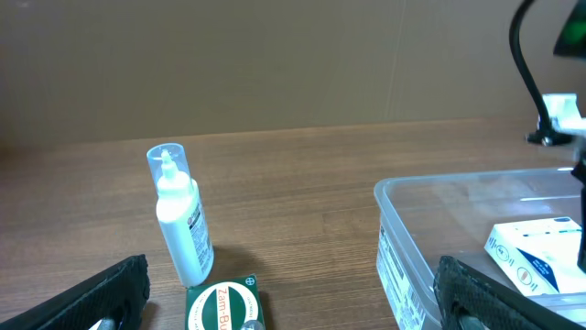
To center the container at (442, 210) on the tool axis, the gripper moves 146mm right and 95mm down.
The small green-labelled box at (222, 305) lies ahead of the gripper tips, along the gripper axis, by 97mm.
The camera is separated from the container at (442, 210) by 291mm.
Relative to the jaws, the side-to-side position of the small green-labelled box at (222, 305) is 58mm left.
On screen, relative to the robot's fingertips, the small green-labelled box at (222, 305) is lower.
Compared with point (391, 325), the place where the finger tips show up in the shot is higher.
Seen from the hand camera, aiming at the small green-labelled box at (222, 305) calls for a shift down.
